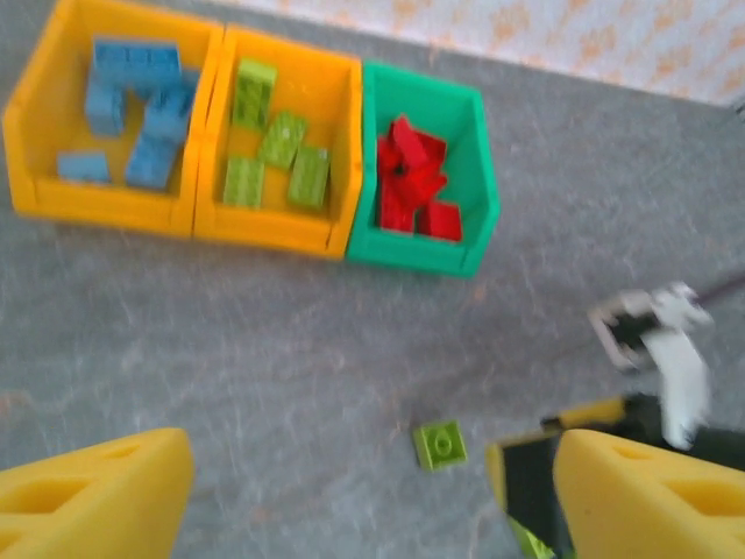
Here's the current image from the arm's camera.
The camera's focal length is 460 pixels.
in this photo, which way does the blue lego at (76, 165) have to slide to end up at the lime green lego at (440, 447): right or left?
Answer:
Right.
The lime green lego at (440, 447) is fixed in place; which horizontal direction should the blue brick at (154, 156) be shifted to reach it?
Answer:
Right.
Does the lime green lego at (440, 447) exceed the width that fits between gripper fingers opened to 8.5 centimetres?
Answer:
Nope.
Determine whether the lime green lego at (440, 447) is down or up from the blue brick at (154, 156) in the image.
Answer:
Down.
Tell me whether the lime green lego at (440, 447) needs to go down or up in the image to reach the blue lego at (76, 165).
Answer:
Up.
